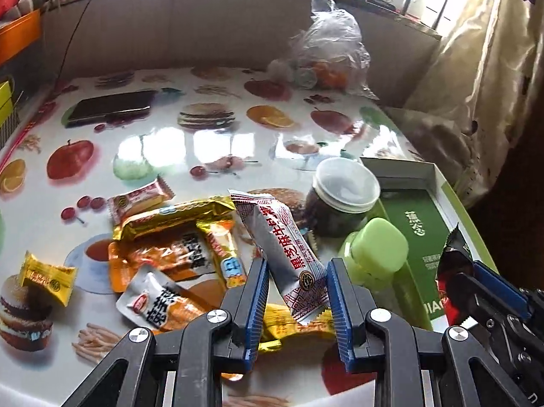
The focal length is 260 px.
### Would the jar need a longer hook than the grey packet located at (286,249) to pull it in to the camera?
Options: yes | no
yes

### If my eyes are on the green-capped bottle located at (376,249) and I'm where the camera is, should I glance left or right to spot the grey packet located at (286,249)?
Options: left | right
left

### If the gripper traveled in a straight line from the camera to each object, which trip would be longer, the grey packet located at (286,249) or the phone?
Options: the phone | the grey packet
the phone

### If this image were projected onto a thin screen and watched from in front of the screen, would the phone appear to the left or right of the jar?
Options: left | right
left

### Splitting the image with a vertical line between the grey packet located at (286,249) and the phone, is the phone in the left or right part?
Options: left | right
left

